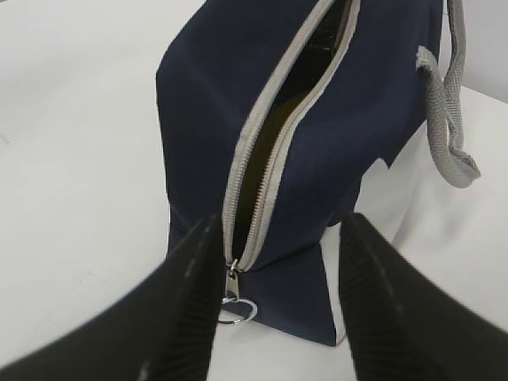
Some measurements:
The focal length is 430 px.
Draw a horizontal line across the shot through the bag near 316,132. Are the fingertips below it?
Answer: Yes.
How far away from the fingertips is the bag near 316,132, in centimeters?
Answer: About 9.1 centimeters.
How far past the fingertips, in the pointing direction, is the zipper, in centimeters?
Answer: About 7.7 centimeters.
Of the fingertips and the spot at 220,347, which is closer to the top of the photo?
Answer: The fingertips.
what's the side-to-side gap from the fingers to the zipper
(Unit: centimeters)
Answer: Left 0.7 centimeters.
